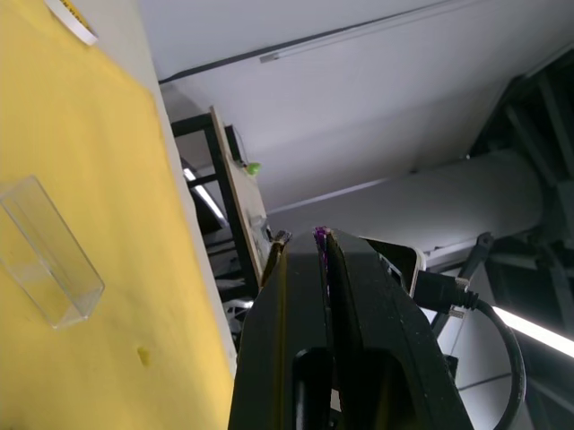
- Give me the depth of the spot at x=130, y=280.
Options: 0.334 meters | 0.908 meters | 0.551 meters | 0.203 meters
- 0.334 meters
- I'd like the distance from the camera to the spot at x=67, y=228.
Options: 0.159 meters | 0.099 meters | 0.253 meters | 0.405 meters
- 0.253 meters
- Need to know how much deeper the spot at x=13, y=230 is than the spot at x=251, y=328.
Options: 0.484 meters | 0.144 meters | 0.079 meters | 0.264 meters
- 0.144 meters
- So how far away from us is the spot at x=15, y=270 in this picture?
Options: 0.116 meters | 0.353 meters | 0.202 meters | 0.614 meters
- 0.202 meters
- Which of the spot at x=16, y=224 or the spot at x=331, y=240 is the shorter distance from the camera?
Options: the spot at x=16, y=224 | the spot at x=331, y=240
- the spot at x=331, y=240
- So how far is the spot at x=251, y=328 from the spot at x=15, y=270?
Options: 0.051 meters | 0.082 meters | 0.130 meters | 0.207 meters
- 0.207 meters
